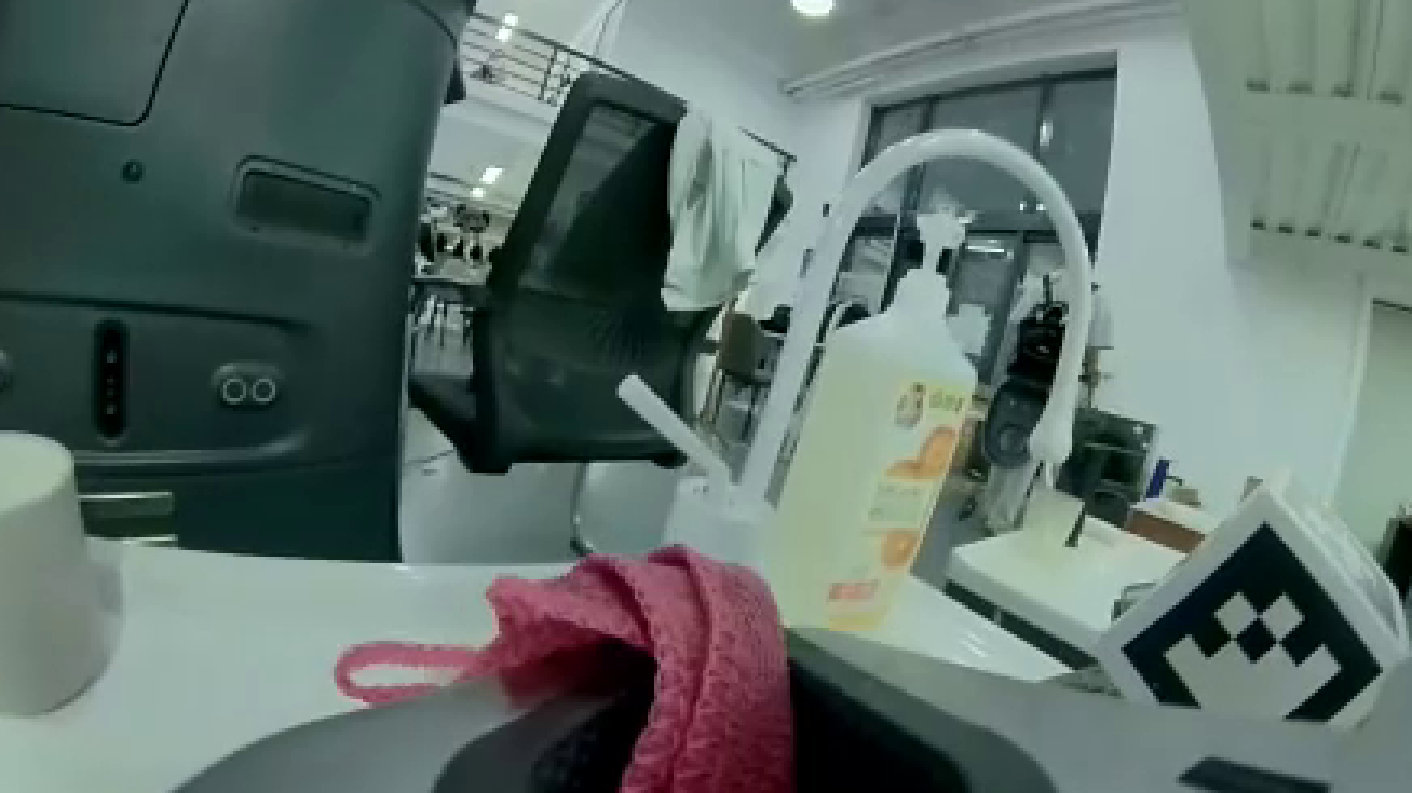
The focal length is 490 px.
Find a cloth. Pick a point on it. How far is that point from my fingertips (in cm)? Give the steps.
Where the fingertips would meet: at (758, 620), depth: about 11.0 cm
Cloth: at (720, 169), depth: about 67.8 cm
Ahead = object depth - fingertip depth = 67.8 - 11.0 = 56.8 cm
Right of the fingertips: about -1.5 cm
Down from the fingertips: about -38.2 cm
Total distance = sqrt(ahead^2 + right^2 + down^2) = sqrt(56.8^2 + (-1.5)^2 + (-38.2)^2) = 68.5 cm
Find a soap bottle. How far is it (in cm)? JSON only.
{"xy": [888, 412], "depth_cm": 28.7}
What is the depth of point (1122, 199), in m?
3.627
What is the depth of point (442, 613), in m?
0.236
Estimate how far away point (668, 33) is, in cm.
528.5
